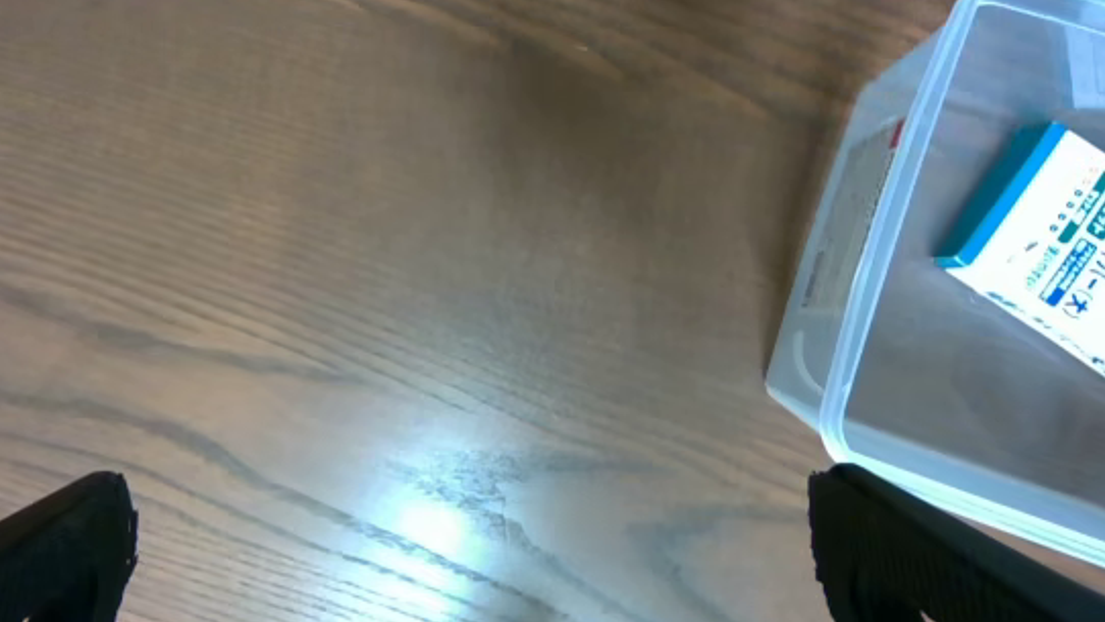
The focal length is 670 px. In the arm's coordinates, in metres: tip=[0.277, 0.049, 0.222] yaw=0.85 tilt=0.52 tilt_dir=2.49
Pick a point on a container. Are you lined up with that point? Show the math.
Container: pixel (940, 394)
Spot straight below the gripper: (511, 360)
Error right in the image ≈ 0.207 m
Error up in the image ≈ -0.013 m
Image right, in the arm's axes = (cos(yaw), sin(yaw)) = (cos(0.85), sin(0.85)) = (0.660, 0.751)
Image up, in the arm's axes = (-sin(yaw), cos(yaw)) = (-0.751, 0.660)
Move = error right × image right + error up × image up = 0.207 × (0.660, 0.751) + (-0.013) × (-0.751, 0.660) = (0.146, 0.147) m
Target = tip + move = (0.277, 0.049) + (0.146, 0.147) = (0.423, 0.196) m
Distance to move = √(0.146² + 0.147²) = 0.207 m
Lined up (within 0.02 m)? 0.207 ≥ 0.02, so no
